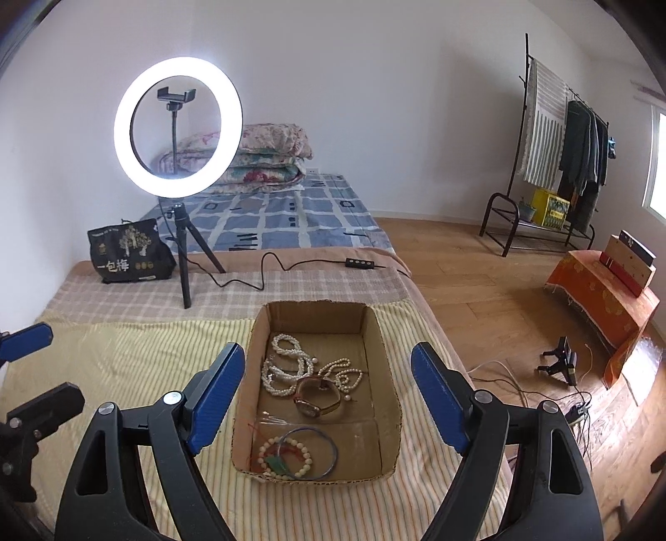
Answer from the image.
Operator: Depth check: is the tripod located at [182, 233] in front of the spot at pixel [542, 248] from the camera's point of view?
Robot: Yes.
Operator: Determine the distance from the yellow striped cloth located at [124, 362] to the spot at pixel [475, 321]. Use m. A rough figure will do.
Robot: 1.13 metres.
Operator: Camera distance of the yellow striped cloth located at [124, 362], in m? A rough figure will do.
Robot: 0.32 metres.
Operator: Estimate the distance that separates the black bag located at [128, 254] and the shallow cardboard box located at [384, 370]. Use m. A rough figure will do.
Robot: 0.59 metres.
Operator: The spot at pixel [257, 460] — depth, in m? A rough figure will do.
Robot: 0.23 metres.
Operator: The black bag located at [128, 254] and the shallow cardboard box located at [384, 370]: which one is nearer to the camera?
Robot: The shallow cardboard box.
